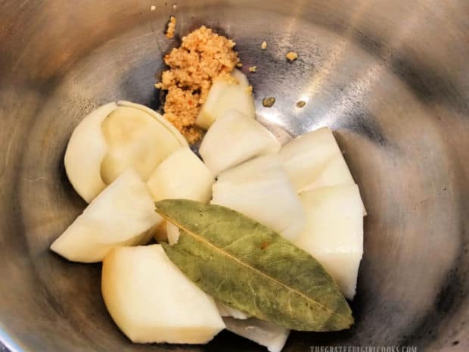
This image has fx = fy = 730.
Camera distance of the dried bay leaf at pixel (x=253, y=268) in inches?
10.2 inches

the depth at the white onion wedge at pixel (x=156, y=299) in inches?
9.8 inches

What does the white onion wedge at pixel (x=156, y=299) measure lengthwise in inches?
1.8 inches

